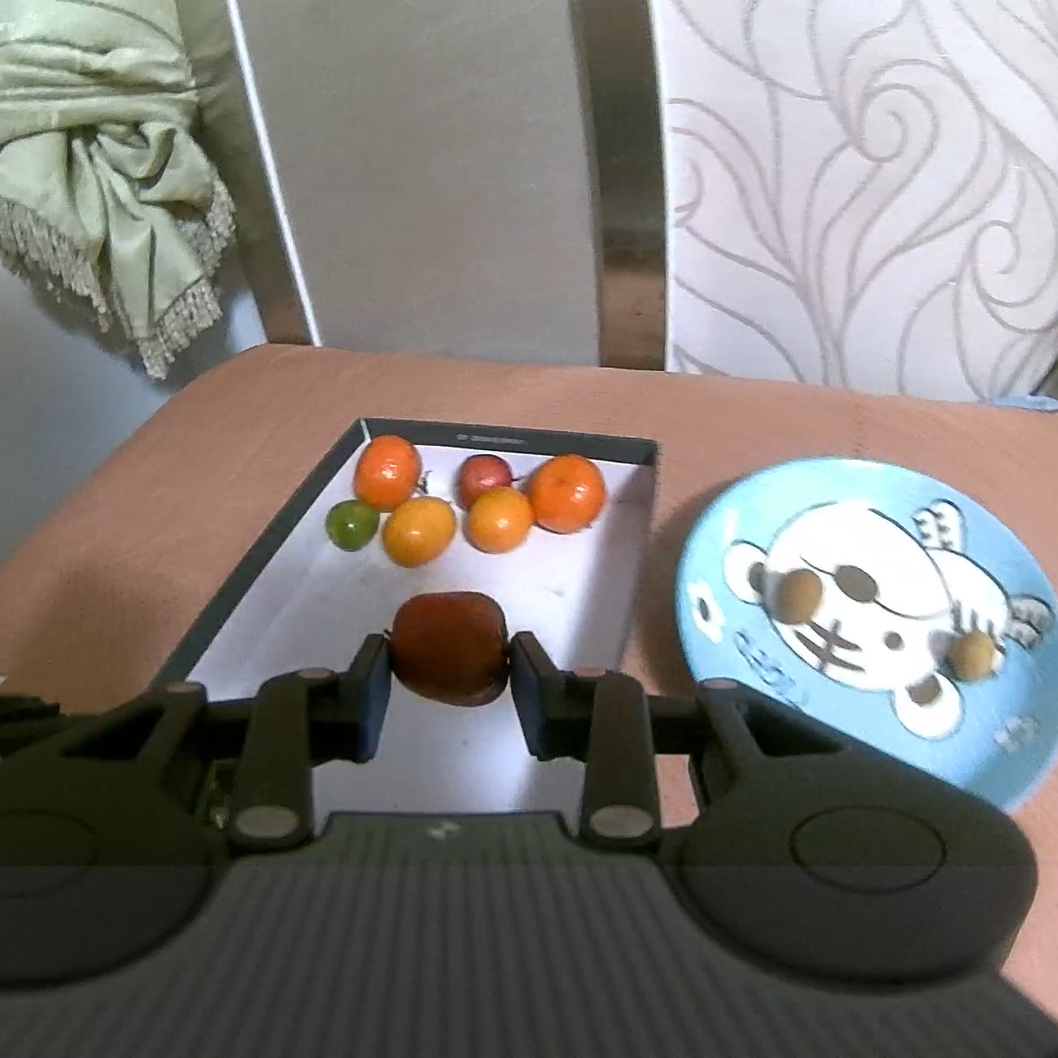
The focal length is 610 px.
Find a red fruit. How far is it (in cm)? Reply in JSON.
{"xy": [483, 472], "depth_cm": 31.7}
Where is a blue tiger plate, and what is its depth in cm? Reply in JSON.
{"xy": [913, 567], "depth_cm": 24.1}
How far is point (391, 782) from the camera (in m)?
0.219
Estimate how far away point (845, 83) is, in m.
0.306
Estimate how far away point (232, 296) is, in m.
0.615
